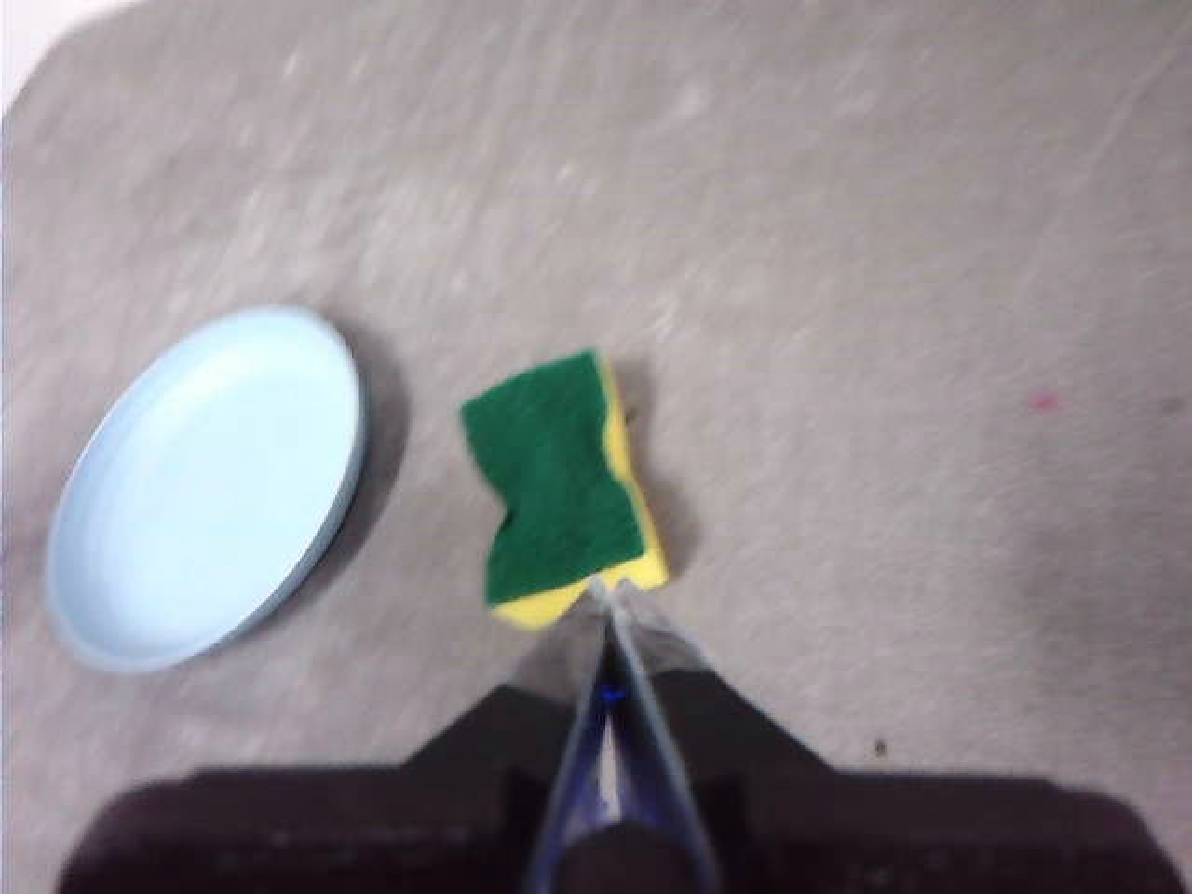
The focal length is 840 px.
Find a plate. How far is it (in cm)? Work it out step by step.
Location: (205, 501)
Endpoints: (64, 636), (349, 350)
Size in the image = sqrt((349 - 64)^2 + (636 - 350)^2) = 404 px
Actual size ≈ 19.8 cm
Distance = focal length * actual size / size in the image = 840 * 19.8 / 404 = 41.2 cm
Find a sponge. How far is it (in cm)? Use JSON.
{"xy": [548, 442], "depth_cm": 33.7}
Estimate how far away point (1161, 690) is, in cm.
24.6
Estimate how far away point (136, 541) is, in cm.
45.4
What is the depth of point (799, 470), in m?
0.32
